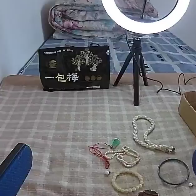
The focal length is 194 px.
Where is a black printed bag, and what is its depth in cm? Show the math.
Location: (75, 72)
Opposite edges: (39, 69), (110, 66)
Apparent size = √((110 − 39)² + (69 − 66)²) = 71 px
True size ≈ 23.3 cm
Depth = focal length × true size / apparent size = 194 × 23.3 / 71 = 63.7 cm
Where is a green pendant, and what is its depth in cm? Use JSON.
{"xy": [116, 142], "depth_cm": 44.1}
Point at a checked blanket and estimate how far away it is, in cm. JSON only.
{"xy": [63, 119], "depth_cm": 50.5}
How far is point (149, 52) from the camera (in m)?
1.054
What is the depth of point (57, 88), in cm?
62.6
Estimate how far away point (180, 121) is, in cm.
50.9
